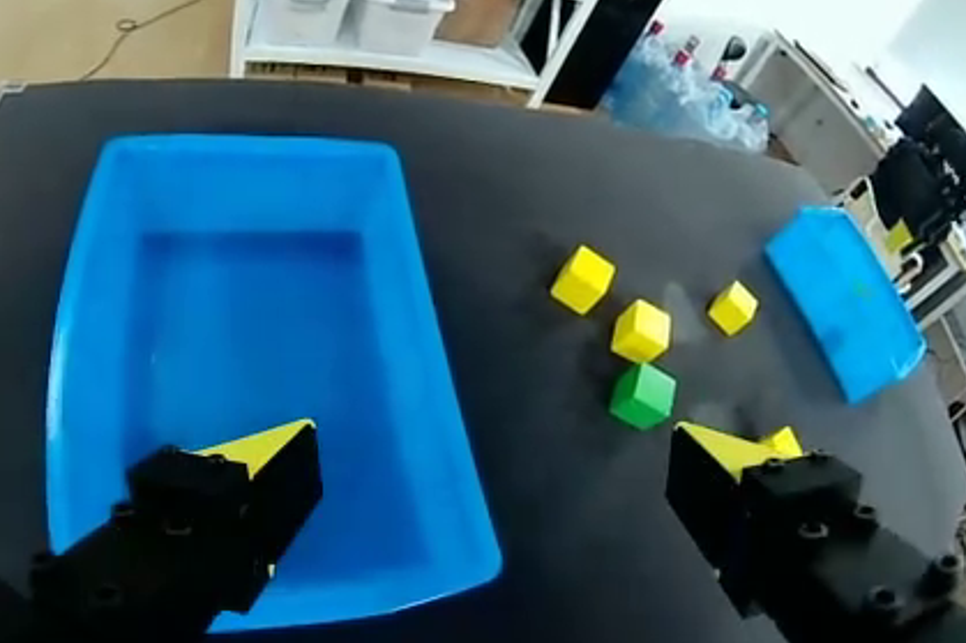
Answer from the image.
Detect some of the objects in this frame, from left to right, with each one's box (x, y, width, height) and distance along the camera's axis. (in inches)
large blue plastic tray: [46, 136, 454, 495]; 9.6 in
white metal shelf: [244, 37, 295, 53]; 67.4 in
yellow cube: [551, 247, 65, 69]; 13.0 in
green cube: [611, 364, 65, 67]; 11.3 in
yellow cube: [611, 300, 60, 64]; 12.5 in
yellow cube: [708, 281, 51, 55]; 15.1 in
small blue plastic tray: [765, 207, 160, 196]; 15.6 in

